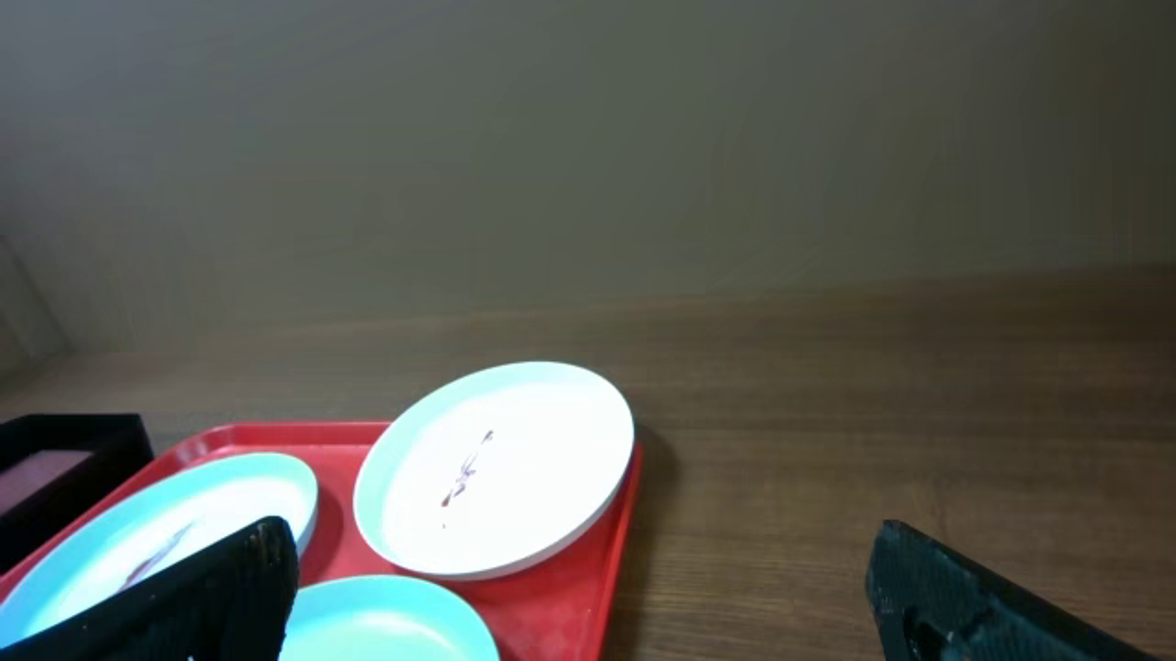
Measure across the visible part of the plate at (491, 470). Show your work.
Actual size ≈ 17.6 cm
Edges: (365, 537), (628, 406)
Apparent size = √((628 - 365)² + (537 - 406)²) = 294 px
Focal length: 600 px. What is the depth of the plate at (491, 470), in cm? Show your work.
Distance = focal length × actual size / apparent size = 600 × 17.6 / 294 = 35.9 cm
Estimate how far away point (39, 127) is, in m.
0.719
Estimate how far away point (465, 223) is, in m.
0.645
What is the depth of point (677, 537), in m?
0.330
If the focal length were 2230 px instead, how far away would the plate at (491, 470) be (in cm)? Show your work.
Distance = focal length × actual size / apparent size = 2230 × 17.6 / 294 = 133.5 cm
